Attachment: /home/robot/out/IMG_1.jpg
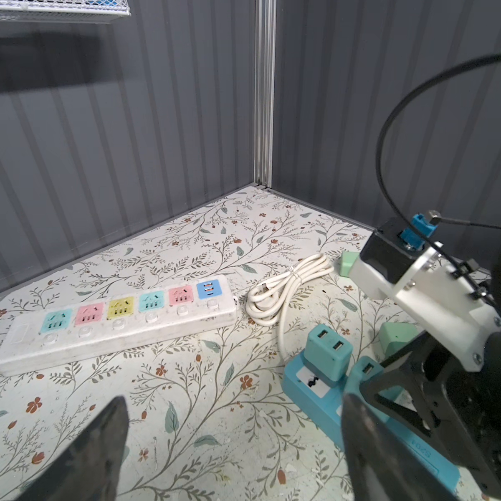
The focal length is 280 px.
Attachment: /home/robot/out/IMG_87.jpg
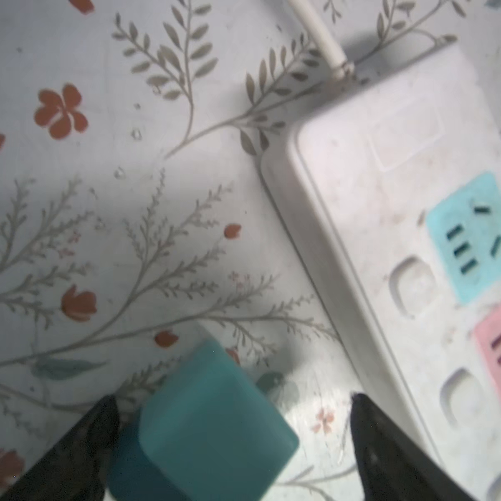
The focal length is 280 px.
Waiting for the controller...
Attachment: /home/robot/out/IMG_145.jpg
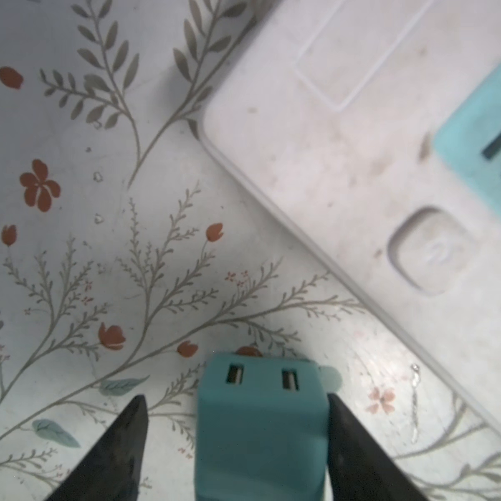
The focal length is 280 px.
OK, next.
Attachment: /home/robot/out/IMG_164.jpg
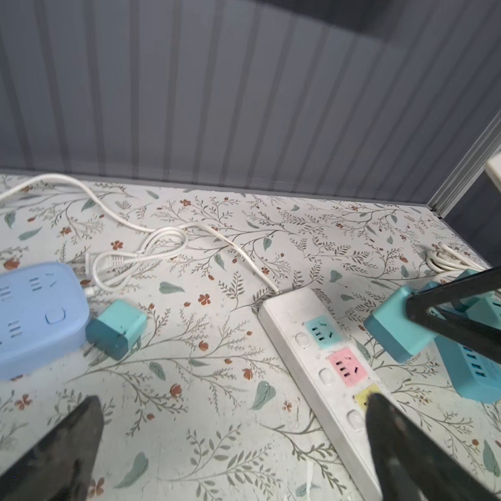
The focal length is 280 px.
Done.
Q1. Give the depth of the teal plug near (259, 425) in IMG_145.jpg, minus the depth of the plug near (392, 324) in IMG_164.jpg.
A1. -14.4 cm

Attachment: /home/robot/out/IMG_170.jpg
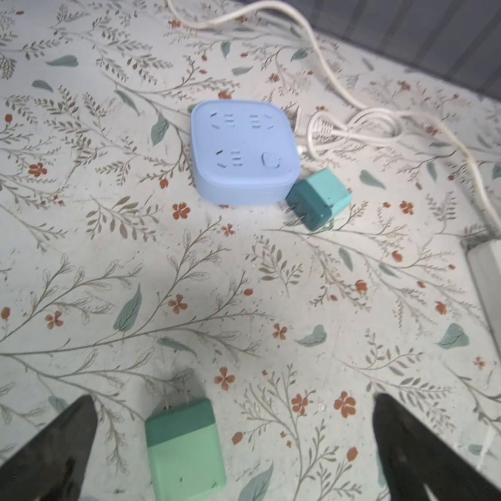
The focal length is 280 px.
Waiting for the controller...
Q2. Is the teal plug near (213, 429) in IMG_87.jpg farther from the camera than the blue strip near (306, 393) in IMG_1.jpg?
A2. no

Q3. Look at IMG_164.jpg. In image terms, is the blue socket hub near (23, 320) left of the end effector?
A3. yes

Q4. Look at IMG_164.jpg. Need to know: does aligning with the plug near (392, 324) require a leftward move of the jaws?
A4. no

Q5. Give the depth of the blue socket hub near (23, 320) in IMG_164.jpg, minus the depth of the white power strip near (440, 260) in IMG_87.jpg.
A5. 16.3 cm

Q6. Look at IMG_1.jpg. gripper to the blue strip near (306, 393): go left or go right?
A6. right

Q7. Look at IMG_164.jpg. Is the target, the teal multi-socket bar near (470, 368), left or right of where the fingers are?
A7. right

